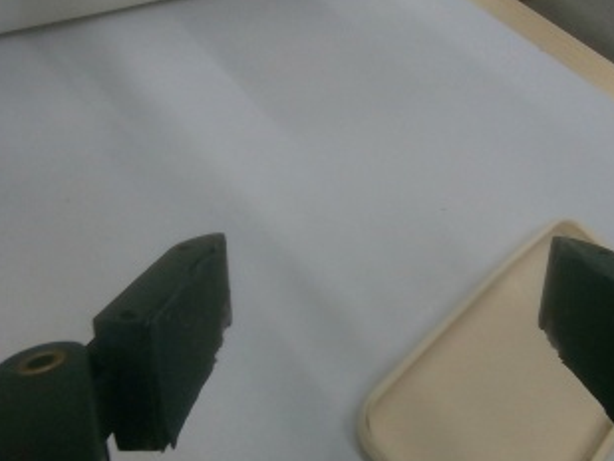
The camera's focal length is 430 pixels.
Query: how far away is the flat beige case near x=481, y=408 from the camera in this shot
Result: 17.6 cm
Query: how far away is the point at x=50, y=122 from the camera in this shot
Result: 24.3 cm
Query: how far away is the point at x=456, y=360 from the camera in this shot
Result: 18.7 cm
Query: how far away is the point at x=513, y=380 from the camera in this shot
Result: 18.3 cm
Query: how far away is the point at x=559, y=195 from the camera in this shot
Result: 24.7 cm
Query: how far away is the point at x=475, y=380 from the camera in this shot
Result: 18.2 cm
